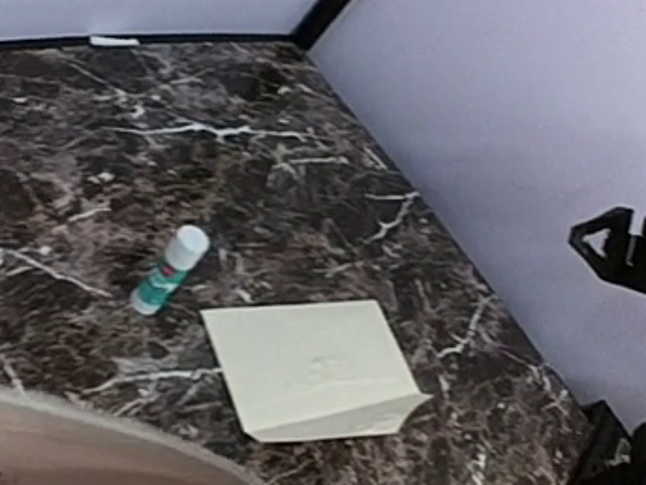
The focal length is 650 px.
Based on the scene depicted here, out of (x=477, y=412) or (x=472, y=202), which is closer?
(x=477, y=412)

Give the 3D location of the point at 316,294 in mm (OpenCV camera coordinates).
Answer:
(-6, 51, 631)

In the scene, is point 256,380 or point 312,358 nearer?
point 256,380

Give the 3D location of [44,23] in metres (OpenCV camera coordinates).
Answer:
(-0.290, -0.227, 0.603)

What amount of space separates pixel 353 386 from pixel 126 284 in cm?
22.6

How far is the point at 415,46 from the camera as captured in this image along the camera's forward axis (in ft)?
3.002

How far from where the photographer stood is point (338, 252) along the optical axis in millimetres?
696

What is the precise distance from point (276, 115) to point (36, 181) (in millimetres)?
354

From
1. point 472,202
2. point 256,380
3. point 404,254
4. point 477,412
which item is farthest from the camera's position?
point 472,202

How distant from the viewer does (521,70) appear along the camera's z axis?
83.5cm

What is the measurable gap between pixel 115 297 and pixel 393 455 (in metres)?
0.283

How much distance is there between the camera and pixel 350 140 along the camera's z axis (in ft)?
2.819

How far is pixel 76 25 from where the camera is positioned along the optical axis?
0.640 m

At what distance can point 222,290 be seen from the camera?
55.9cm

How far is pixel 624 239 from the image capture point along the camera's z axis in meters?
0.514

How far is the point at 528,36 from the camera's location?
2.684ft

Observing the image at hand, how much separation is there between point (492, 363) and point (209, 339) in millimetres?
384

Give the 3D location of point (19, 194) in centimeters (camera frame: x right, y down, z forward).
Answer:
(-24.4, -3.8, 47.9)

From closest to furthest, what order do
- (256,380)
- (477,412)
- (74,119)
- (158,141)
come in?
(256,380)
(74,119)
(158,141)
(477,412)

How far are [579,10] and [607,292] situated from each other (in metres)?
0.384

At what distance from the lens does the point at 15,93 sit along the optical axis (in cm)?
53.7

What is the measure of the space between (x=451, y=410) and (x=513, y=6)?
0.541 meters

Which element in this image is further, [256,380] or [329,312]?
[329,312]
